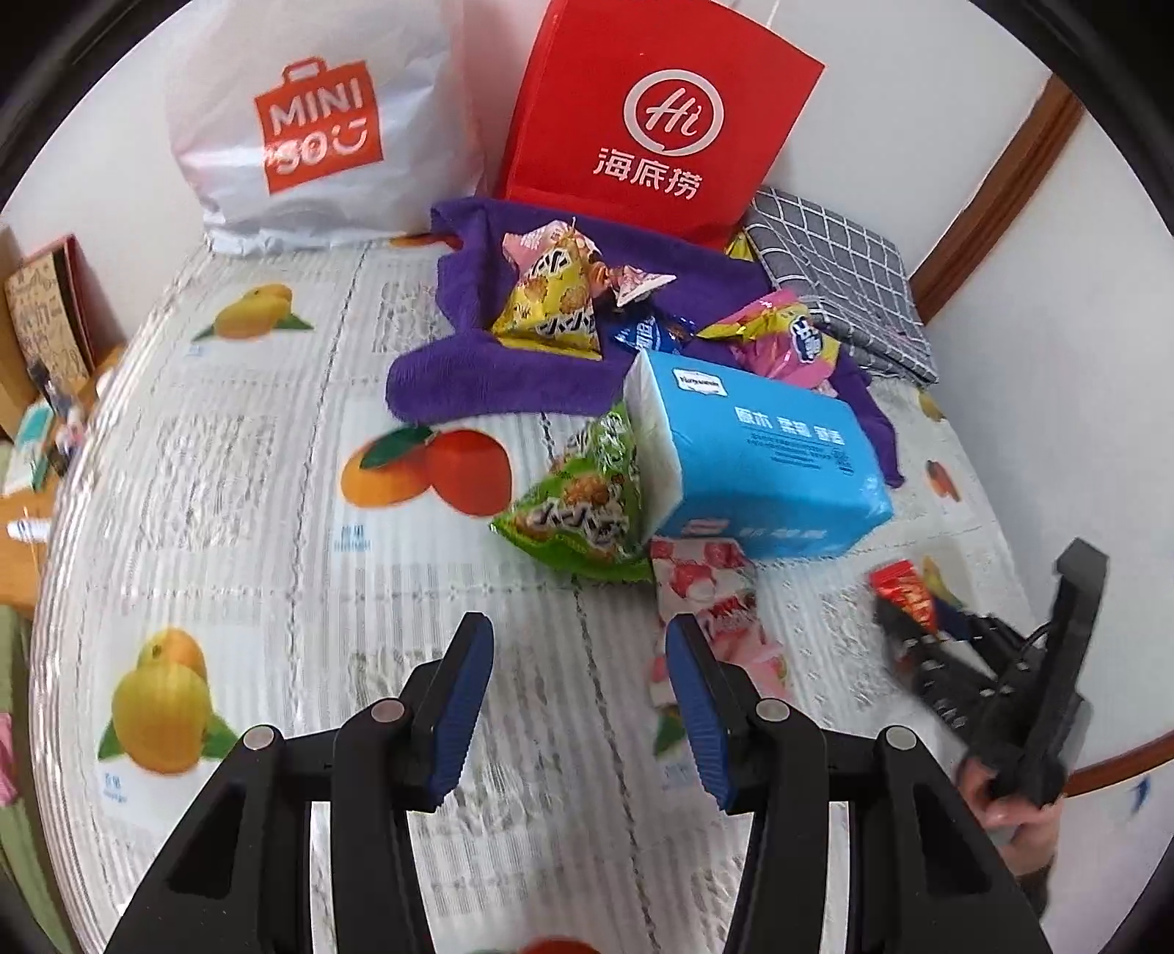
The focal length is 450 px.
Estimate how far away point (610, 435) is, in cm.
17.1
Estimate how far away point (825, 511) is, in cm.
20.0
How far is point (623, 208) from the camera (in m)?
0.33
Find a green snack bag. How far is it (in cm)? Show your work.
Pixel: (577, 521)
Edge pixels: (509, 507), (639, 490)
Span in pixels = √((639 − 509)² + (507 − 490)²) = 131 px
Actual span ≈ 5.6 cm
Distance = focal length × actual span / span in pixels = 450 × 5.6 / 131 = 19.2 cm
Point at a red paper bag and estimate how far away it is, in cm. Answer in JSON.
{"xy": [621, 144], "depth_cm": 27.4}
